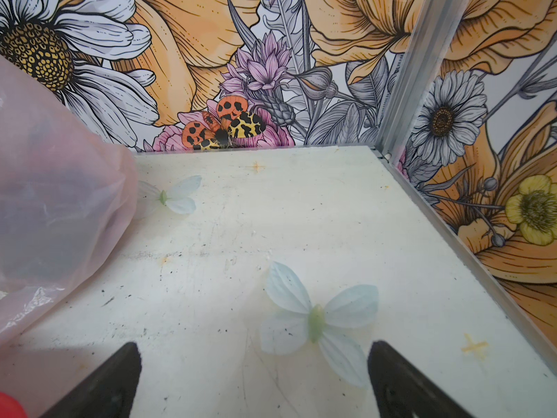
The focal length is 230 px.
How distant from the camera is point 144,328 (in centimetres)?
18.3

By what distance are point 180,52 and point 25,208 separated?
289 mm

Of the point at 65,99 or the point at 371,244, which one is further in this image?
the point at 65,99

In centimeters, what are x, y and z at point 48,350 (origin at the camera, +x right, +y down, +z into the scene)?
(-18.3, 10.5, 16.2)

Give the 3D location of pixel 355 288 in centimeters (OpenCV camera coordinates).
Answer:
(7.2, 7.2, 22.9)

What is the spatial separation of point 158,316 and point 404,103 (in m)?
0.462

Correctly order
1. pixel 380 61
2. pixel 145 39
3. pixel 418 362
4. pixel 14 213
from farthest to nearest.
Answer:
pixel 380 61
pixel 145 39
pixel 418 362
pixel 14 213

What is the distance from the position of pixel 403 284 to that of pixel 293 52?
1.096ft

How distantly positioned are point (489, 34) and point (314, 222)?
0.292m

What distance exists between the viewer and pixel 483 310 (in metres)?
0.224

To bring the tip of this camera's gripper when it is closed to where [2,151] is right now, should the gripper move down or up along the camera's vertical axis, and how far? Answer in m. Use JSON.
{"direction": "up", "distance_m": 0.093}

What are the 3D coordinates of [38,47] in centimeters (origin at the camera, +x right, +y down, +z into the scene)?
(-33.7, -21.3, 30.7)

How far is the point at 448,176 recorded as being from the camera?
371 millimetres

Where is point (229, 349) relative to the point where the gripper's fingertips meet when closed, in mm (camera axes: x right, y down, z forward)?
(-29, 50, 87)

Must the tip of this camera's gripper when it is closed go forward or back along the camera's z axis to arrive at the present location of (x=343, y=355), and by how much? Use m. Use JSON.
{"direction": "forward", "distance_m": 0.093}

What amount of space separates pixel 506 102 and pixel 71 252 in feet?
1.524

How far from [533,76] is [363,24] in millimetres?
205

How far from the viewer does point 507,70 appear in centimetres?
29.7

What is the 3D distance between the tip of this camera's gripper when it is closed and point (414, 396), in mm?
55

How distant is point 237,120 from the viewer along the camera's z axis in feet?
1.373

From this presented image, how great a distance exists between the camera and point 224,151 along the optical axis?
40.0 centimetres

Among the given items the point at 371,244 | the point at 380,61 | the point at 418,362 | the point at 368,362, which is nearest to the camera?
the point at 368,362

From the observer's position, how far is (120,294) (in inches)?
7.97

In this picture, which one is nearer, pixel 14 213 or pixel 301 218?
pixel 14 213

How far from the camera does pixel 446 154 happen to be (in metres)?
0.374

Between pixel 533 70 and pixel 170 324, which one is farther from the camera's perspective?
pixel 533 70

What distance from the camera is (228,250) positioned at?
25.0 centimetres
